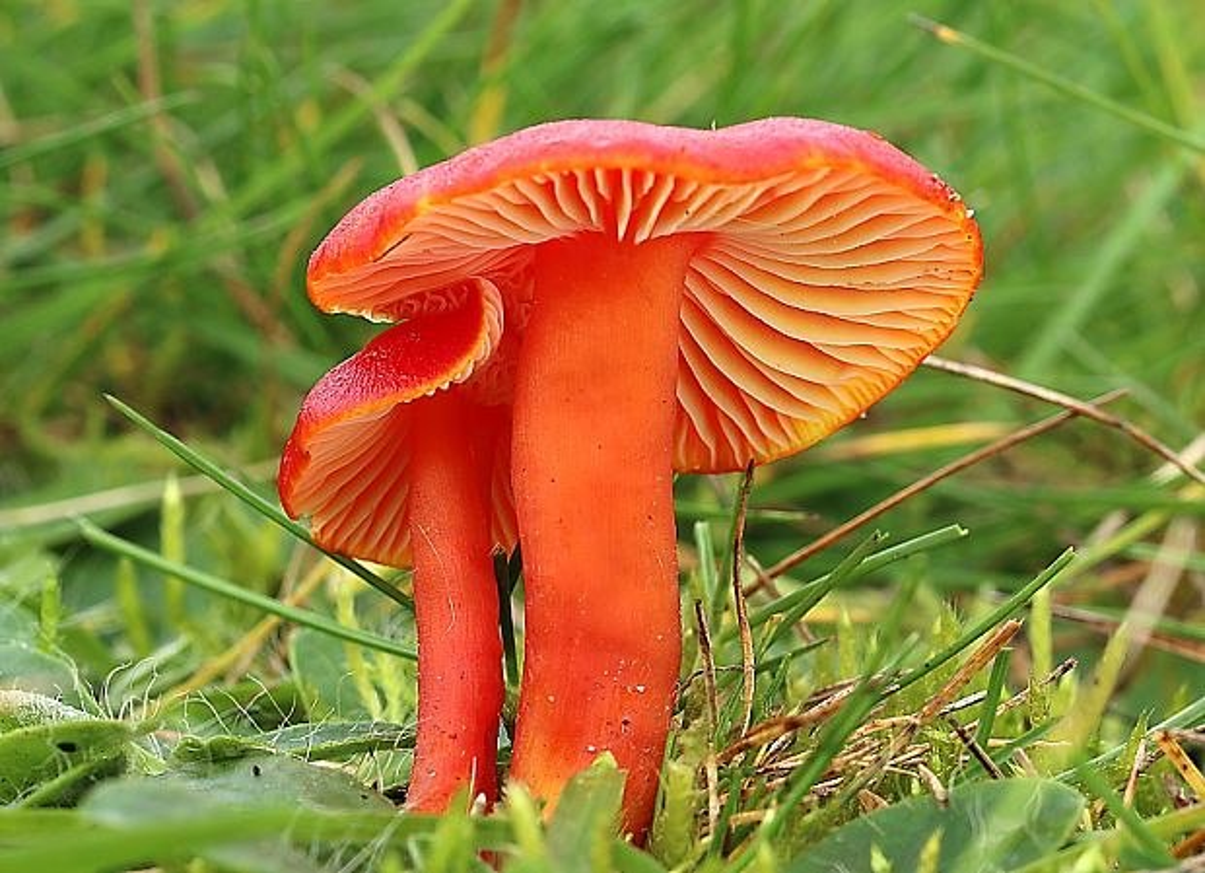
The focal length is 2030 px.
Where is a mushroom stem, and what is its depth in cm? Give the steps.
Location: (599, 514)
Endpoints: (605, 240), (628, 829)
Size in pixels = sqrt((628 - 605)^2 + (829 - 240)^2) = 589 px
Actual size ≈ 4.7 cm
Distance from the camera = focal length * actual size / size in pixels = 2030 * 4.7 / 589 = 16.2 cm
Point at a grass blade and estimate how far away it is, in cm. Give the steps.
Location: (241, 593)
Endpoints: (82, 531), (413, 660)
Size in pixels = sqrt((413 - 82)^2 + (660 - 531)^2) = 355 px
Actual size ≈ 2.8 cm
Distance from the camera = focal length * actual size / size in pixels = 2030 * 2.8 / 355 = 16.0 cm
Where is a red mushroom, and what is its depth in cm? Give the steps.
Location: (659, 358)
Endpoints: (514, 778), (770, 119)
Size in pixels = sqrt((770 - 514)^2 + (778 - 119)^2) = 707 px
Actual size ≈ 5.6 cm
Distance from the camera = focal length * actual size / size in pixels = 2030 * 5.6 / 707 = 16.1 cm
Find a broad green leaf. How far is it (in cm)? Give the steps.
Location: (230, 788)
Endpoints: (86, 800), (385, 800)
Size in pixels = 385 - 86 = 299 px
Actual size ≈ 2.2 cm
Distance from the camera = focal length * actual size / size in pixels = 2030 * 2.2 / 299 = 14.9 cm
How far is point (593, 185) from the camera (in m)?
0.15
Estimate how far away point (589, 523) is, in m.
0.16
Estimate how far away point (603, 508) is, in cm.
16.1
